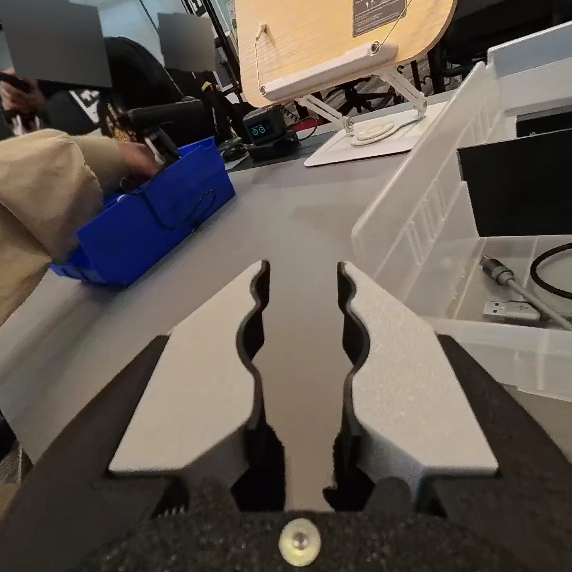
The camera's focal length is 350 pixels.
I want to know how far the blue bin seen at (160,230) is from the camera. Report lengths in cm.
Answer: 56.8 cm
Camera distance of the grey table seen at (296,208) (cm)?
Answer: 49.5 cm
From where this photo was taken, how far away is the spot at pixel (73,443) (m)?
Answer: 0.068 m
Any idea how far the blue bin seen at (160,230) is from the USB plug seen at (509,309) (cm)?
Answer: 50.1 cm
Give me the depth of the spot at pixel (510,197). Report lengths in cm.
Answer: 24.1 cm
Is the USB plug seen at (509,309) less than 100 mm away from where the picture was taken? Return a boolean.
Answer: false
